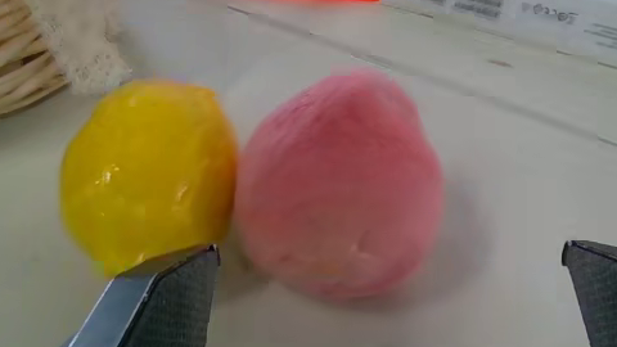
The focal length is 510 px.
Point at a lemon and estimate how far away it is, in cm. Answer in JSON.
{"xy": [149, 166], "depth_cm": 15.0}
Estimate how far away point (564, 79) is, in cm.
27.7
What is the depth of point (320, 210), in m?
0.14
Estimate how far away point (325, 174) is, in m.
0.14
